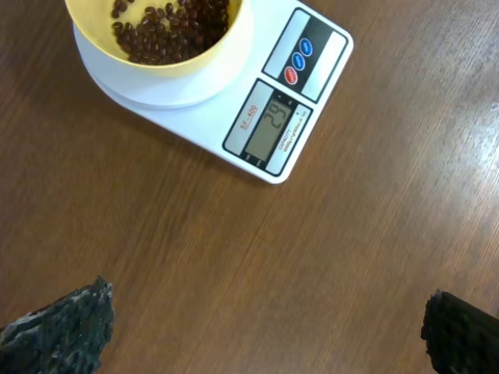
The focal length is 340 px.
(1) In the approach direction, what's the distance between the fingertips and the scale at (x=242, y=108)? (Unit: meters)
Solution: 0.215
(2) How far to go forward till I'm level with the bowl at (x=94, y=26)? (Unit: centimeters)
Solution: 19.0
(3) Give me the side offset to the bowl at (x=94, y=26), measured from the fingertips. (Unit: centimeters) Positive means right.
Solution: -12.6
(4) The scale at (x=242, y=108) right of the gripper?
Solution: No.
